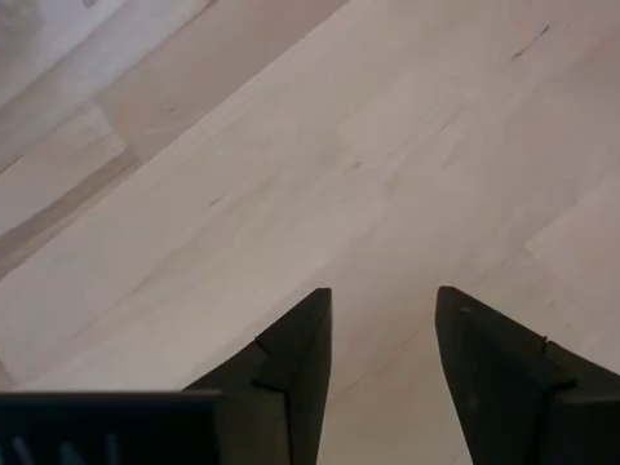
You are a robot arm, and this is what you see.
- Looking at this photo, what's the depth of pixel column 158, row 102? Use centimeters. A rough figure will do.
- 21 centimeters
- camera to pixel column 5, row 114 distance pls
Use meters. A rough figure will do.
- 0.23 meters
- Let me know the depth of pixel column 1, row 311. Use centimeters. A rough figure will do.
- 21 centimeters
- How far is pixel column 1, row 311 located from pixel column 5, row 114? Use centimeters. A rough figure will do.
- 10 centimeters
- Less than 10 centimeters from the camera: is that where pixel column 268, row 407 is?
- yes
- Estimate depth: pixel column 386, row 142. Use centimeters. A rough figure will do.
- 19 centimeters
